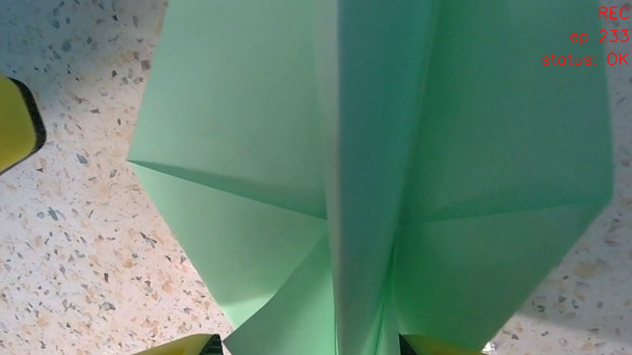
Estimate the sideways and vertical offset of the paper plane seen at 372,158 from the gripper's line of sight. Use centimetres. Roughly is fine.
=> Right: 1 centimetre, up: 4 centimetres.
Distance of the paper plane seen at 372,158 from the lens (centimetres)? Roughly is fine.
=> ~9 centimetres.
